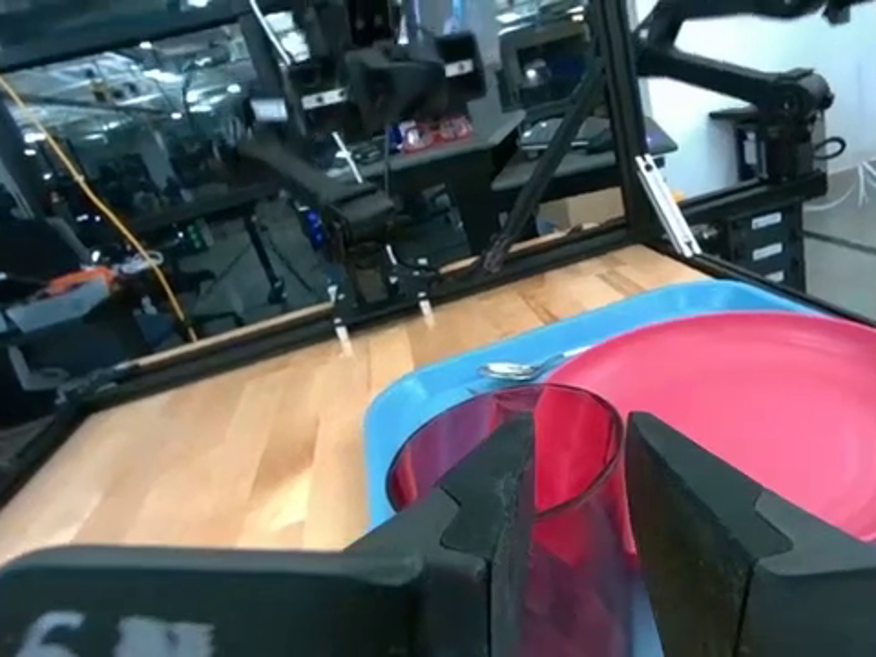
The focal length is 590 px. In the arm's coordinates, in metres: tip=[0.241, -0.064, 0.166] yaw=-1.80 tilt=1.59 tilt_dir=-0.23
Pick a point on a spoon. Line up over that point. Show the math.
Spoon: pixel (515, 367)
Where the gripper would land: below the image
Offset right in the image ≈ -0.050 m
Offset up in the image ≈ 0.393 m
Image right, in the arm's axes = (cos(yaw), sin(yaw)) = (cos(-1.80), sin(-1.80)) = (-0.227, -0.974)
Image up, in the arm's axes = (-sin(yaw), cos(yaw)) = (0.974, -0.227)
Move = offset right * image right + offset up * image up = -0.050 * (-0.227, -0.974) + 0.393 * (0.974, -0.227) = (0.394, -0.041) m
Target = tip + move = (0.241, -0.064) + (0.394, -0.041) = (0.635, -0.105) m
Distance to move = sqrt(0.394^2 + (-0.041)^2) = 0.396 m
Already lined up (within 0.02 m)? 0.396 >= 0.02, so no
